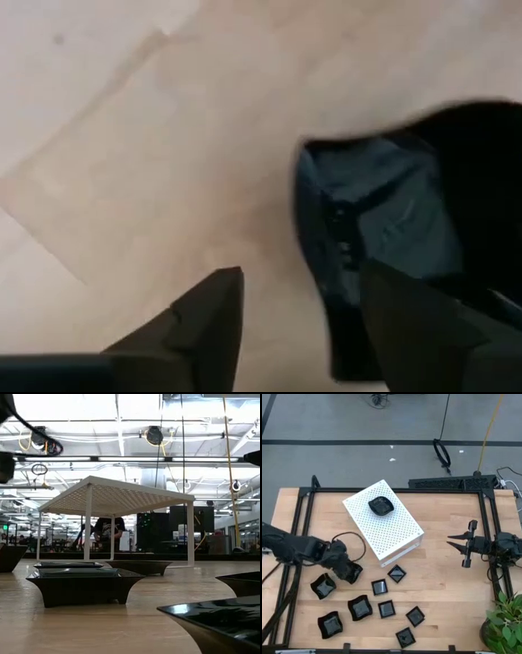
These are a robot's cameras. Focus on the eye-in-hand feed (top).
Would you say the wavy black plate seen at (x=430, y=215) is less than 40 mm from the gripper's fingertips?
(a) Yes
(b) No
(b) No
